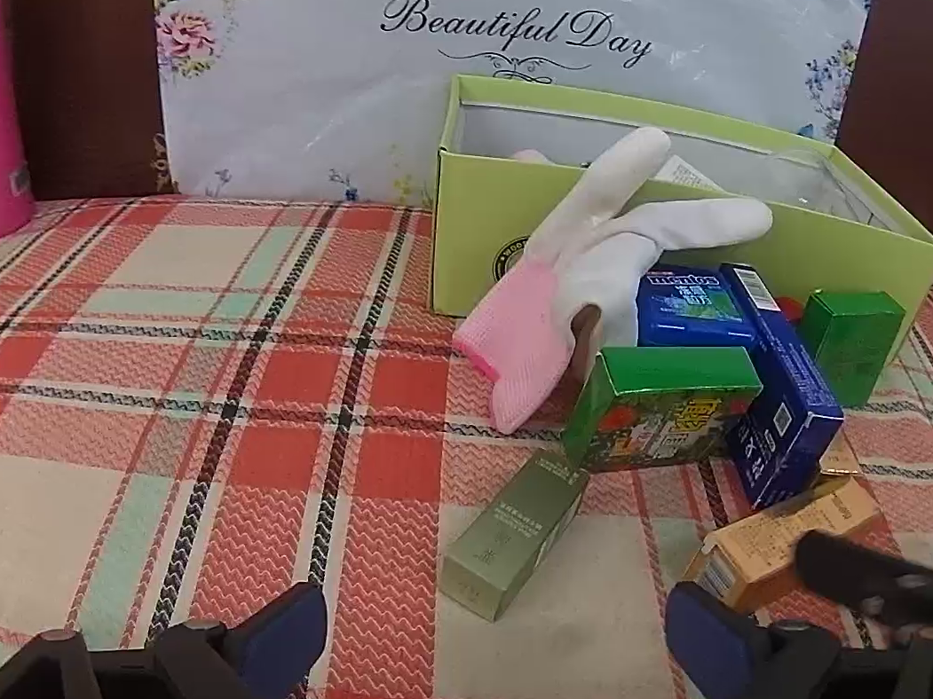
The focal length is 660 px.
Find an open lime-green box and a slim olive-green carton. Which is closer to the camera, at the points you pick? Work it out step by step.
Open lime-green box: pixel (814, 247), depth ≈ 29.3 cm
Slim olive-green carton: pixel (508, 540), depth ≈ 21.0 cm
Comparison: 21.0 < 29.3
Closer: slim olive-green carton
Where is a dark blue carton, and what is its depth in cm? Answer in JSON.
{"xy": [784, 398], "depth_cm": 23.9}
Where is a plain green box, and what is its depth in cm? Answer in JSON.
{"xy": [849, 345], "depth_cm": 29.0}
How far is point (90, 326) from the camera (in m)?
0.29
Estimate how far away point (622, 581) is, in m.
0.23
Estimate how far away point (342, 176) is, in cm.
43.0
